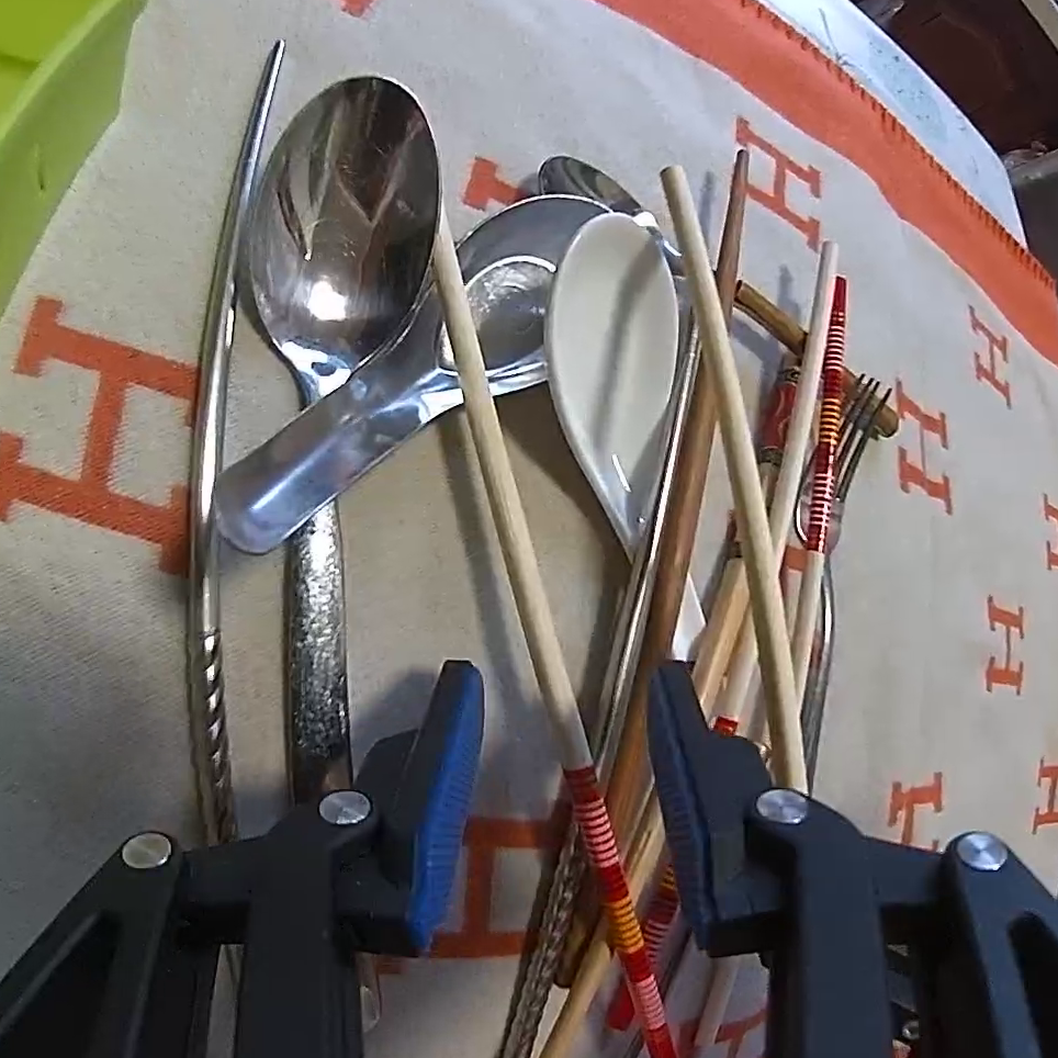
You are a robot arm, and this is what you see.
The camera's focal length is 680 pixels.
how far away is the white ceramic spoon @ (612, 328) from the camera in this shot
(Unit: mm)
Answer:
approx. 149mm
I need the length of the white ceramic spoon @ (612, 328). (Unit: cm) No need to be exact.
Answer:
approx. 6cm
